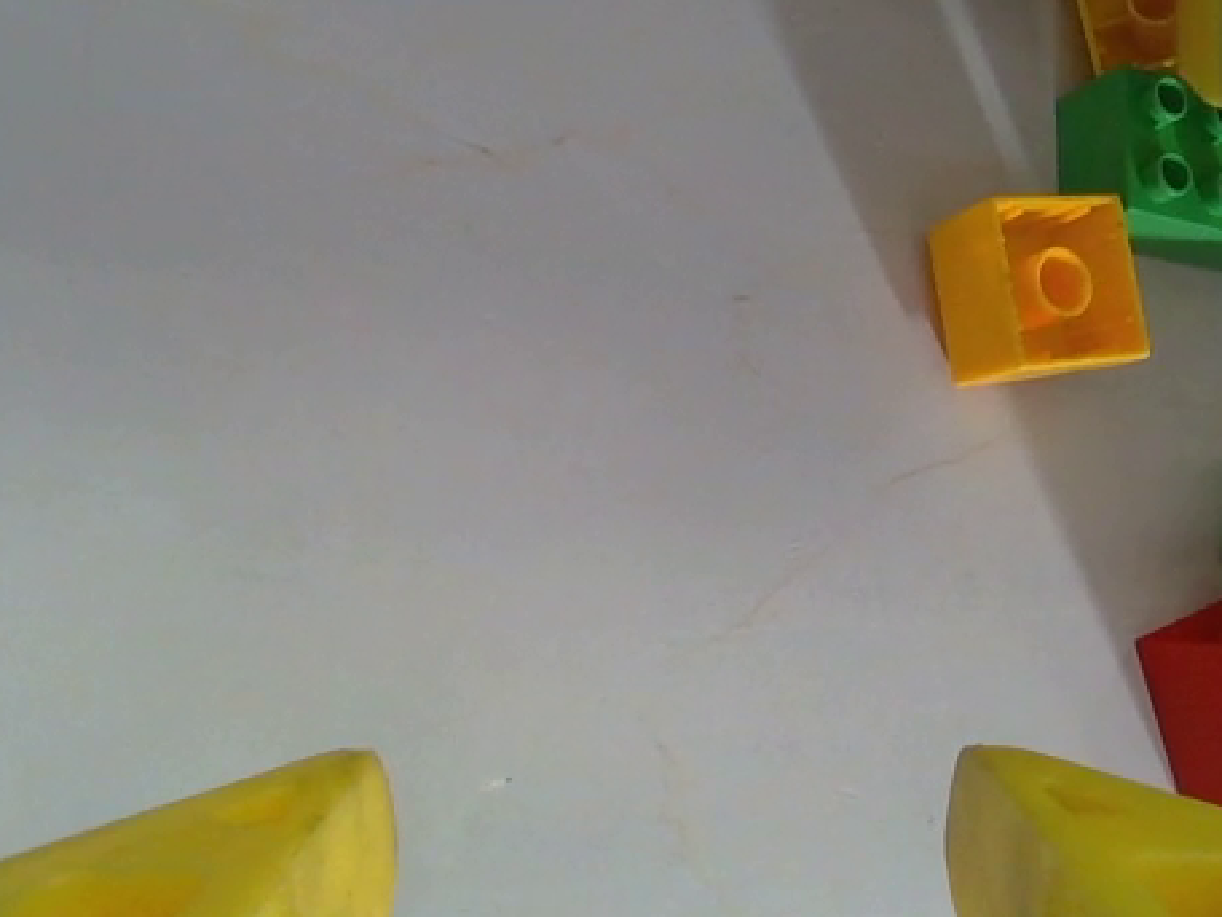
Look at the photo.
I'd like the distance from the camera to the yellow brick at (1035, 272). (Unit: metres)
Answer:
Maybe 0.190 m.
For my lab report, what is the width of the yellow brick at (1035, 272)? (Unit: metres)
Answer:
Around 0.036 m, I'd say.
